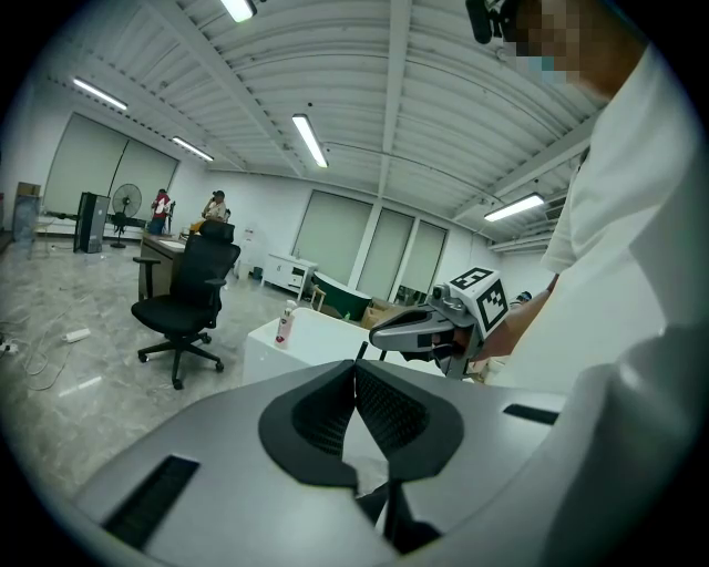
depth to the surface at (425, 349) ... 19cm.
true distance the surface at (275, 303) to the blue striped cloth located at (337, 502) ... No blue striped cloth in view.
